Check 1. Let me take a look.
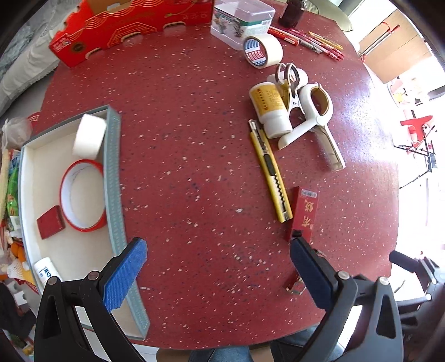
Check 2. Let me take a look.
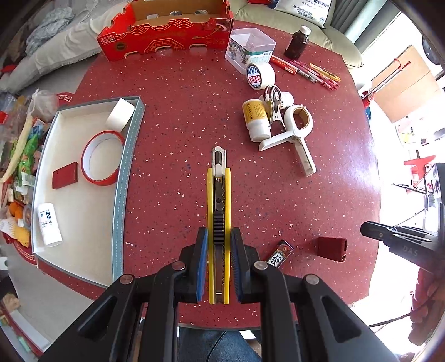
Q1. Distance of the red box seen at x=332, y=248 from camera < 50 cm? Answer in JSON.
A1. {"value": true}

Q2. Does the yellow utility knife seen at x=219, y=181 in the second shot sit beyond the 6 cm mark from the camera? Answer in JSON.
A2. {"value": true}

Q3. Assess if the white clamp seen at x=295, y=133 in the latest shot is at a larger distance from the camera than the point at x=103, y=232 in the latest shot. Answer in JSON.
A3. {"value": true}

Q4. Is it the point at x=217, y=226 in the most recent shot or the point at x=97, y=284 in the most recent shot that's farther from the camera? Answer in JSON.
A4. {"value": "point at x=97, y=284 in the most recent shot"}

